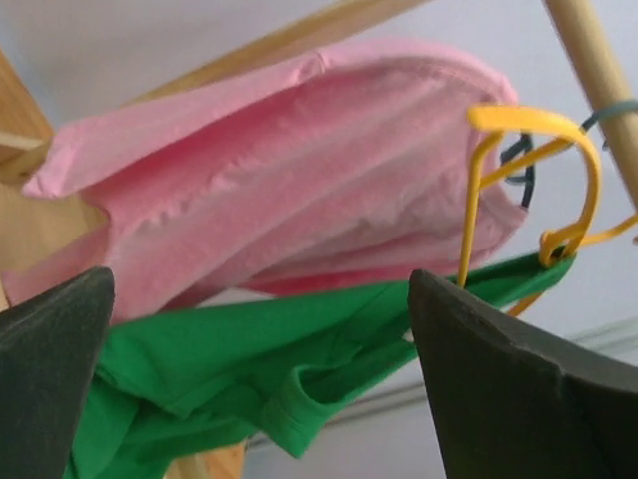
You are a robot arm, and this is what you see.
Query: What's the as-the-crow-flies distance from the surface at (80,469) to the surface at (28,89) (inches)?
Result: The distance is about 18.6 in.
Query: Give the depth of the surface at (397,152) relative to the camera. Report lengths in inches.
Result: Depth: 13.7 in.
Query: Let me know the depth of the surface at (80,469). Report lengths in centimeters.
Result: 38.9 cm or so.
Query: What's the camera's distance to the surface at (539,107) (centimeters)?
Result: That's 63.2 cm.
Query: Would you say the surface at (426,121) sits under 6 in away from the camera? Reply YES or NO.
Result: NO
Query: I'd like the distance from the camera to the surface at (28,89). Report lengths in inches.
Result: Approximately 23.9 in.
